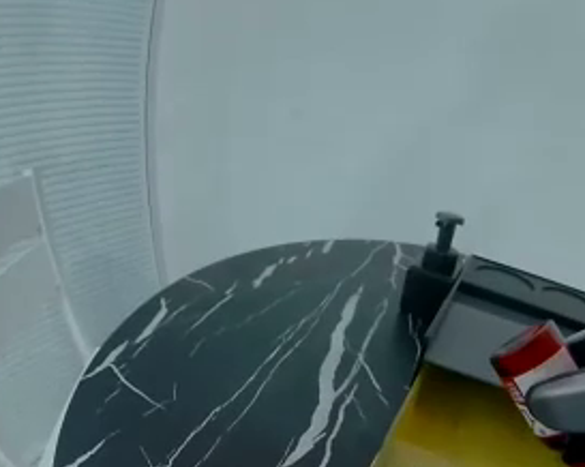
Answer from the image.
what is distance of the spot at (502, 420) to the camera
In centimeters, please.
The spot at (502, 420) sits about 21.0 cm away.

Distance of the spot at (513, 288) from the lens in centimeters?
32.0 cm from the camera.

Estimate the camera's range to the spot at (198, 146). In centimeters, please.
I'd say 118.4 cm.

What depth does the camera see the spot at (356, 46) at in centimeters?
Somewhere near 78.9 cm.

